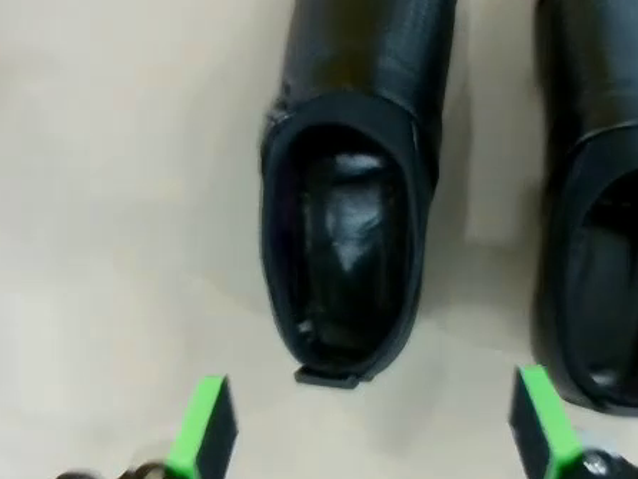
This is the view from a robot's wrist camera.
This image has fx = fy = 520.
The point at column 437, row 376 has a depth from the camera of 29 centimeters.
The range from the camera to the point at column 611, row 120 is 17 centimeters.
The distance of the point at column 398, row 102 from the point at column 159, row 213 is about 19 centimeters.
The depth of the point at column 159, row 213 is 32 centimeters.
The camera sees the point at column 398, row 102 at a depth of 19 centimeters.
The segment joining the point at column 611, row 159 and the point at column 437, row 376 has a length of 17 centimeters.
